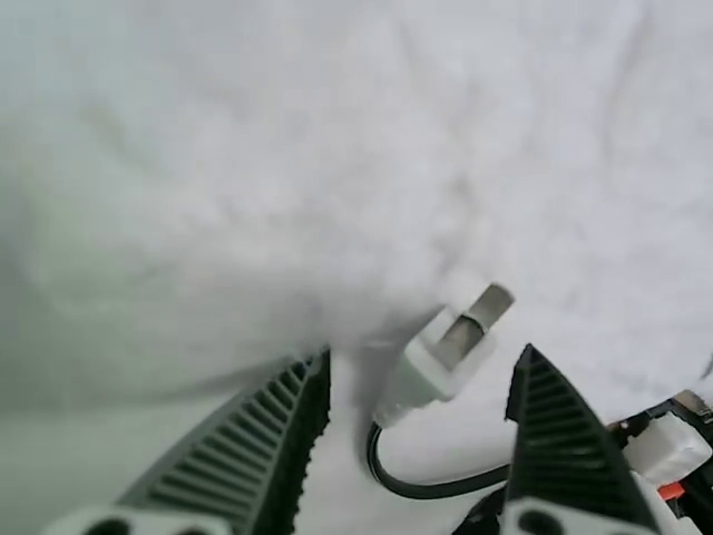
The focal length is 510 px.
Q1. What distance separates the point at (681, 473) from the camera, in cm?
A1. 23.3 cm

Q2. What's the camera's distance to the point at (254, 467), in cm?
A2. 9.0 cm

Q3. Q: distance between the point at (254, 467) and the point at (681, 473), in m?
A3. 0.232 m

